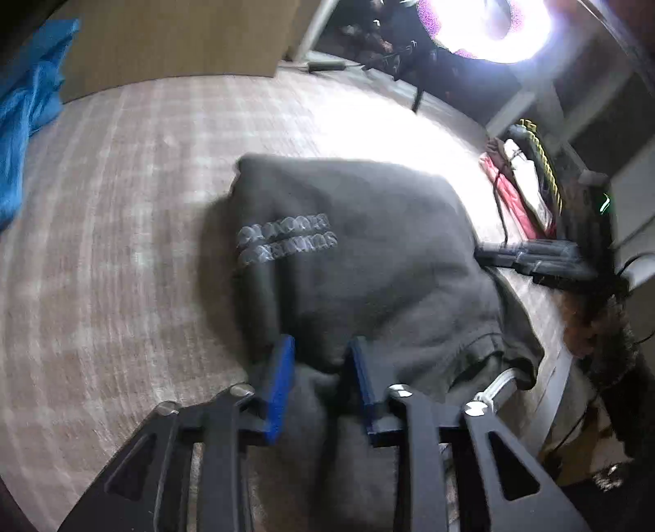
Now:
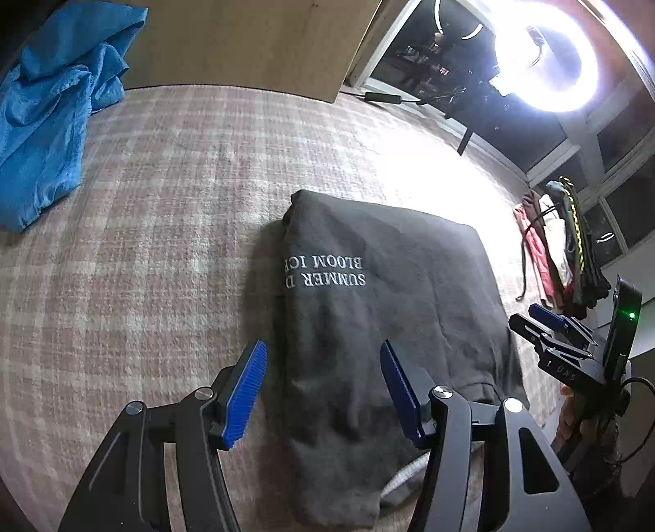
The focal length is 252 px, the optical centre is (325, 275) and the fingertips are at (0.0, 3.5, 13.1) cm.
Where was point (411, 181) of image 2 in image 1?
[368, 136]
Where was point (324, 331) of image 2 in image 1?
[292, 307]
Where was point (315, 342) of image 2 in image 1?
[283, 321]
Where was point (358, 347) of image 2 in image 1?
[338, 318]
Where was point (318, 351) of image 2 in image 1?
[289, 330]
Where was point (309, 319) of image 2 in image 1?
[273, 296]
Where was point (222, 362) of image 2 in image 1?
[183, 365]
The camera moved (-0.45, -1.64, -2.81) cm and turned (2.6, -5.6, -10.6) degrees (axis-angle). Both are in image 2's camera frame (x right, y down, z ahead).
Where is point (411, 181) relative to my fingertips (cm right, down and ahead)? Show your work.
Match in image 1: (368, 136)
Lens distortion: too large to triangulate
Estimated depth ≈ 31.0 cm
Right of the camera ≈ 11.6 cm
Down from the camera ≈ -12.8 cm
Offset = (right, down, depth) - fingertips = (11.6, -12.8, 31.0) - (0.0, 3.5, 13.1) = (11.6, -16.3, 17.9) cm
Would the fingertips close on that exact spot? no
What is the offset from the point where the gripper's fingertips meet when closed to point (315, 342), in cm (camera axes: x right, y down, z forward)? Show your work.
Match in image 1: (283, 321)
Lens distortion: too large to triangulate
Estimated depth ≈ 14.5 cm
Right of the camera = (x - centre x) * depth / focal length = (315 - 325) * 14.5 / 252 = -0.6 cm
Down from the camera = (y - centre y) * depth / focal length = (342 - 275) * 14.5 / 252 = 3.9 cm
Offset = (right, down, depth) - fingertips = (-0.6, 3.9, 14.5) - (0.0, 3.5, 13.1) = (-0.6, 0.4, 1.4) cm
Would the fingertips close on that exact spot? maybe
